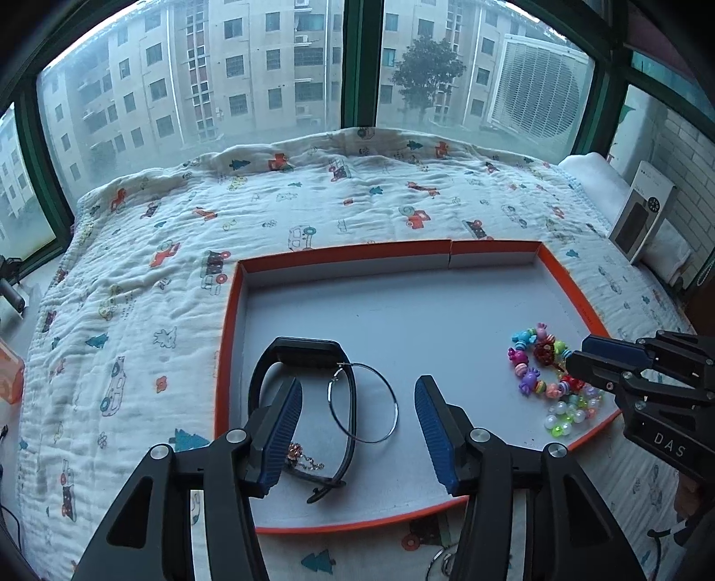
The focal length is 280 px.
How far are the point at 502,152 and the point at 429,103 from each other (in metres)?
0.186

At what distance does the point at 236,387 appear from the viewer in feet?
0.531

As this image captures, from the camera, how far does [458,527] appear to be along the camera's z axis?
0.382 ft

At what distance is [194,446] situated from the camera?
0.140 meters

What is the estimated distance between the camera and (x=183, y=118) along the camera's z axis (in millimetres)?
286

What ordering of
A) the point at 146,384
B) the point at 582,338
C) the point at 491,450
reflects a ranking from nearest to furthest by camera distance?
the point at 491,450 → the point at 146,384 → the point at 582,338

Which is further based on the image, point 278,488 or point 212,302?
point 212,302

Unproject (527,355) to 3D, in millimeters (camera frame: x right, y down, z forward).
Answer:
(134, 35, 185)

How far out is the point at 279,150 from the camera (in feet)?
1.166

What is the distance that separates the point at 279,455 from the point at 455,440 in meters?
0.057

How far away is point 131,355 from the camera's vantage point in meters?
0.174

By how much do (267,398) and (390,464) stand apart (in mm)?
87

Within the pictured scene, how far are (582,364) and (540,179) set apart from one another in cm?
48.6

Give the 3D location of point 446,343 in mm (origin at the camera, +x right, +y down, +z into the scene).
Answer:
(66, 24, 196)

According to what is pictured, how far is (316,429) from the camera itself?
154 mm

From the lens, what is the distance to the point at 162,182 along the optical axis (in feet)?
1.000

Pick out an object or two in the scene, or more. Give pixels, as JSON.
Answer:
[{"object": "thin metal hoop", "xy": [364, 402]}, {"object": "white box", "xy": [644, 224]}, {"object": "small chain", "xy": [306, 461]}, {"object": "small ring", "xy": [440, 563]}, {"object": "colourful bead bracelet", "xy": [536, 380]}, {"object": "black band", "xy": [304, 353]}]

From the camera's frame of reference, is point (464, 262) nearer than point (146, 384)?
No
